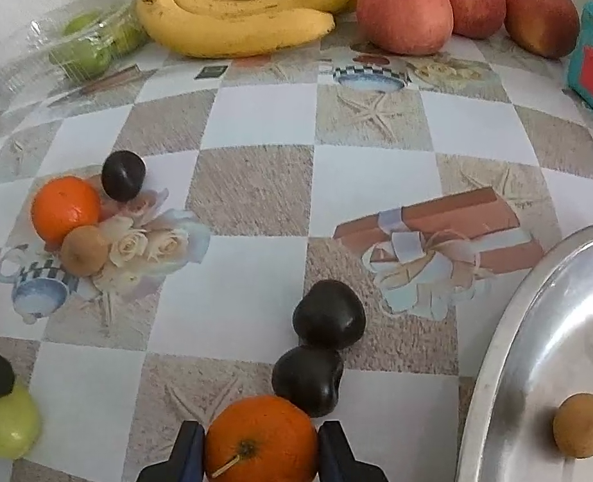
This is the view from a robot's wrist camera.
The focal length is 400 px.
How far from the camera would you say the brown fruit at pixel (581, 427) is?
107 mm.
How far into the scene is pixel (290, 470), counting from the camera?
99 mm.
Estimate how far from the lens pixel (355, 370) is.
148 mm.
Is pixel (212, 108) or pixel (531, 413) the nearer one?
Pixel (531, 413).
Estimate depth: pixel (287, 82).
257 mm.
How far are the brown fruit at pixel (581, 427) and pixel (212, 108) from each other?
263 mm.
